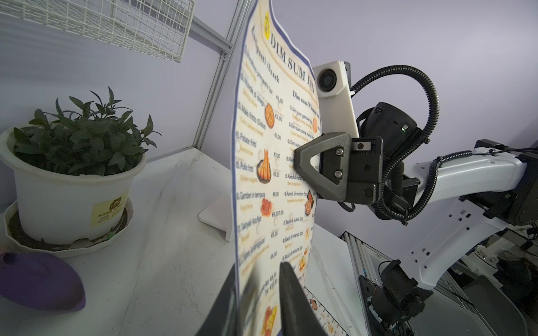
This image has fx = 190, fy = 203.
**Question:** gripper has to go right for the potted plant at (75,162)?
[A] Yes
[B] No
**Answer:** B

